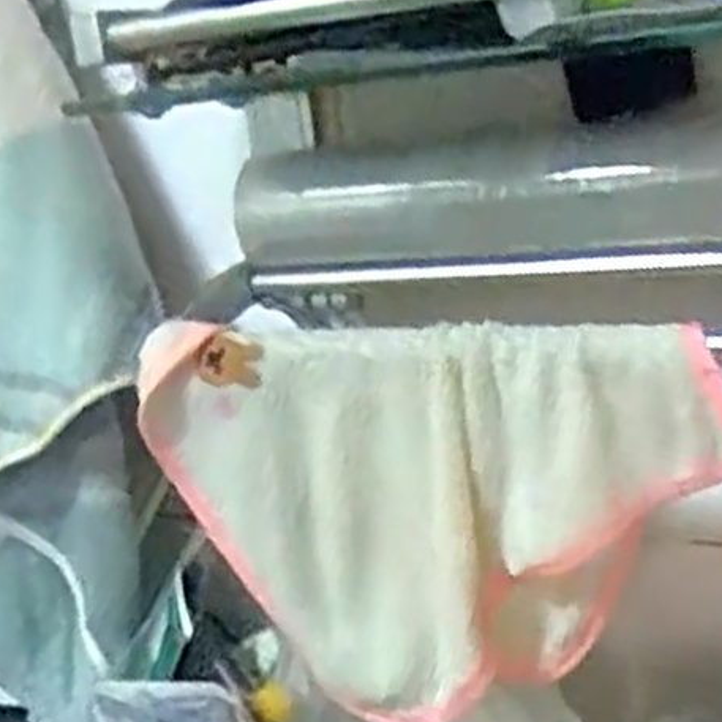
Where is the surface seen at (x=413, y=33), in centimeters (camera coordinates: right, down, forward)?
(1.8, -11.4, 42.0)

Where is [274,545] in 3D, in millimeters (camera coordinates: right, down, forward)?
(-32, 70, 478)

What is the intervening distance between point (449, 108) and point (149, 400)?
178 mm

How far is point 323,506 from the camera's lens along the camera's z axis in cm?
46.7

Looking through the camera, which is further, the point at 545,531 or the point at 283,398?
the point at 283,398

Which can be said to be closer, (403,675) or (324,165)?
(403,675)

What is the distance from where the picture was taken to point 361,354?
1.467 feet

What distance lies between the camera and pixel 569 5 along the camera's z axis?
387 mm

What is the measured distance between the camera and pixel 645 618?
536mm

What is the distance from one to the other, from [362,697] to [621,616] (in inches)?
5.26

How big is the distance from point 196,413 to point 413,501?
9.5cm

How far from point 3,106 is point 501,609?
318 mm

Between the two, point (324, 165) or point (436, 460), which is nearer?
point (436, 460)

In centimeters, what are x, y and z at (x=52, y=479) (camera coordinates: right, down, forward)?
(-14.4, 5.5, 60.1)

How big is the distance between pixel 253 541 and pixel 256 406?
5.2 cm

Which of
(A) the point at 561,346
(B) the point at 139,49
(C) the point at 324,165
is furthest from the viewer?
(C) the point at 324,165

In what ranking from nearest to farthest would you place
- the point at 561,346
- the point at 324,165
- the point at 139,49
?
the point at 561,346 < the point at 139,49 < the point at 324,165

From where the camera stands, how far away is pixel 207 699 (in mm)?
487

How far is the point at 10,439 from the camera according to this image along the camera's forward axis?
0.57 metres

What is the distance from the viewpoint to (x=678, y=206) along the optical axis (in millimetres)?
444

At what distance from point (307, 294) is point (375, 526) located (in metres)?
0.12

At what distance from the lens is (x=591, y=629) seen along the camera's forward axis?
44.2cm

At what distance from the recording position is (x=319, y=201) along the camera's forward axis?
1.702ft
